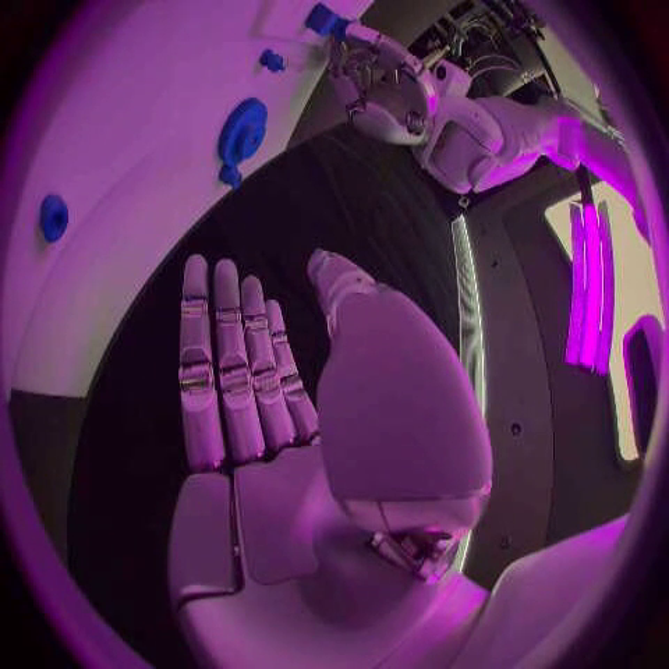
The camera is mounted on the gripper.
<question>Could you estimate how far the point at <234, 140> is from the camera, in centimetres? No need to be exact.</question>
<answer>Roughly 12 cm from the viewpoint.</answer>
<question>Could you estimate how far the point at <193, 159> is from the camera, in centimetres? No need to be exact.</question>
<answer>Roughly 10 cm from the viewpoint.</answer>
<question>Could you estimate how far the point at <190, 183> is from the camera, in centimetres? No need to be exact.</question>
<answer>Roughly 12 cm from the viewpoint.</answer>
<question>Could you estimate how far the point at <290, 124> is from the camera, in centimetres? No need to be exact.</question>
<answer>Roughly 21 cm from the viewpoint.</answer>
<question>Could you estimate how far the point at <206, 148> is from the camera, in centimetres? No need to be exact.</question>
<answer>Roughly 11 cm from the viewpoint.</answer>
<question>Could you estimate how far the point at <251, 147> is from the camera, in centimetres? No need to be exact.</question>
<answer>Roughly 14 cm from the viewpoint.</answer>
